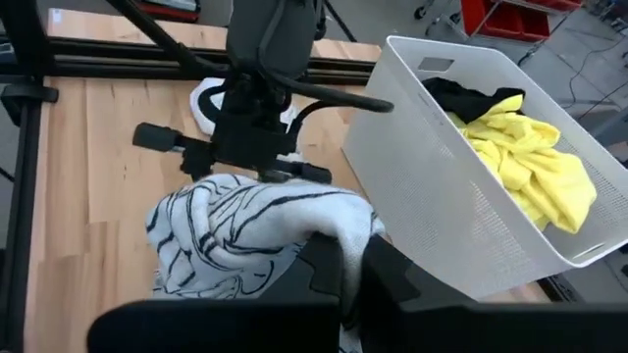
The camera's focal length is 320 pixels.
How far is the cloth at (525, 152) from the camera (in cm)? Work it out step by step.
Real size ≈ 19.2 cm
Edge pixels: (490, 109), (583, 222)
Size in pixels = √((583 − 490)² + (222 − 109)²) = 146 px
Depth = focal length × real size ÷ size in pixels = 320 × 19.2 ÷ 146 = 42.1 cm
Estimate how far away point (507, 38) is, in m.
2.975
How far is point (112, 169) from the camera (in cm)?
43.0
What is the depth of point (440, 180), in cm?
40.3
